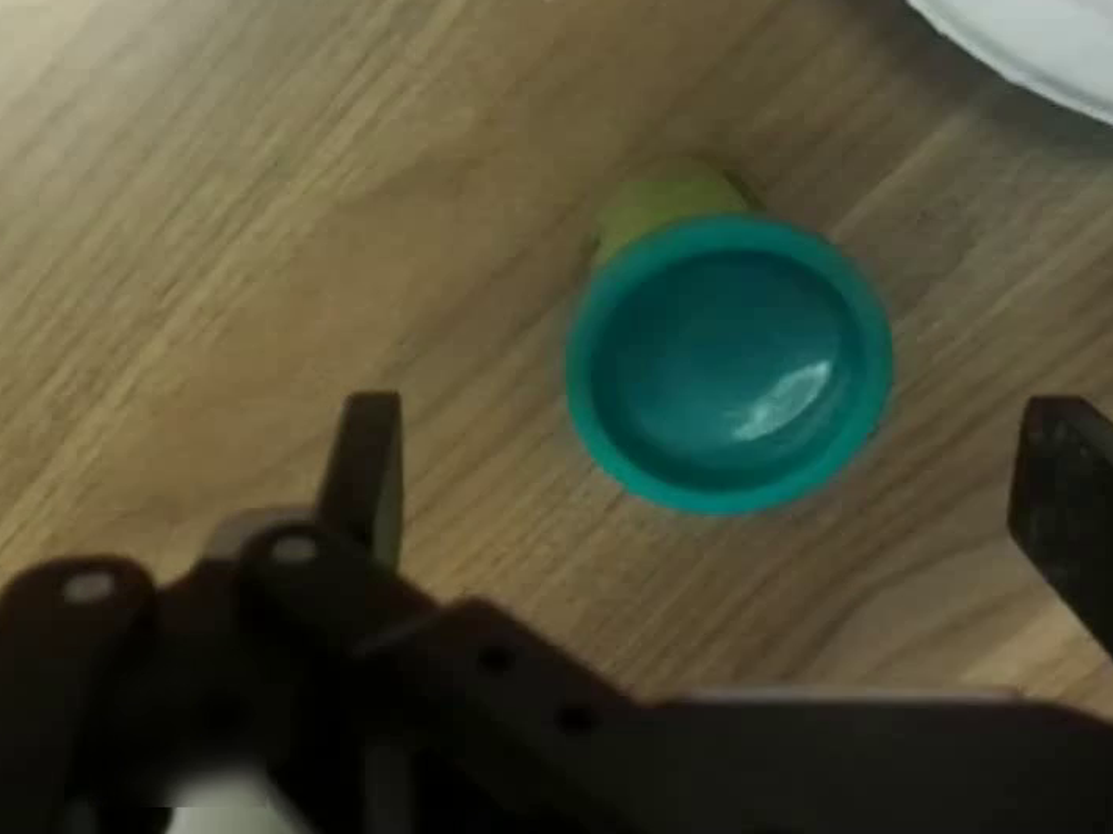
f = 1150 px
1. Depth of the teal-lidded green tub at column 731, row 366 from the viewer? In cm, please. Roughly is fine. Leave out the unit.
18
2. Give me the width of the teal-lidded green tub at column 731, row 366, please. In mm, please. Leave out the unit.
52
